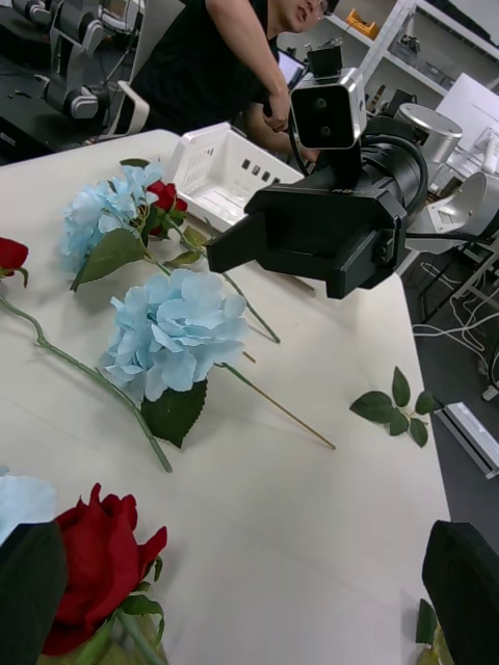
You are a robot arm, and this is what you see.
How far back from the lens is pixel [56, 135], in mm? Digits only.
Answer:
2023
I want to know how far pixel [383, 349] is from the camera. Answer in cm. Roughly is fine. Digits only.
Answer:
71
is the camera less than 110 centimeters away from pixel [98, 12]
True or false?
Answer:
False
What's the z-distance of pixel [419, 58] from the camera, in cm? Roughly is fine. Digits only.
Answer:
415
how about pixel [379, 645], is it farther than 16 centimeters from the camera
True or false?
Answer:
True
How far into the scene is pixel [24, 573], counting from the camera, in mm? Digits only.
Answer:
86
